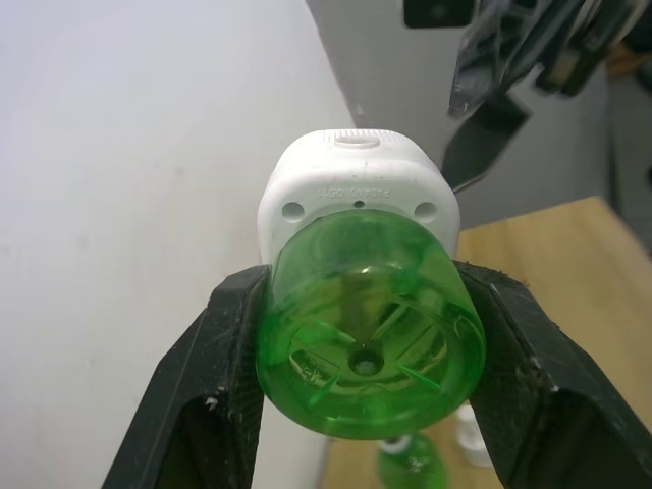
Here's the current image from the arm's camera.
<question>Tell me: pixel (593, 242) or the translucent green liquid bottle at (368, 346), which is nearer the camera? Reply in plain English.</question>
<answer>Should be the translucent green liquid bottle at (368, 346).</answer>
<question>What is the depth value of pixel (513, 387), in centimetres? Reply in plain English.</question>
<answer>That's 6.5cm.</answer>
<question>how far away is pixel (357, 270) from the camera in this shot
[centimetres] Reply in plain English.</question>
<answer>Depth: 6.7cm.</answer>
<question>How far from the camera would you say pixel (306, 369) is, in centimetres? Reply in plain English.</question>
<answer>Somewhere near 7.4cm.</answer>
<question>How far is pixel (282, 319) from me, looking through this camera, in centimetres? Reply in plain English.</question>
<answer>Depth: 6.9cm.</answer>
<question>Quick one: depth of pixel (212, 443), in centimetres? Reply in plain English.</question>
<answer>6.1cm from the camera.</answer>
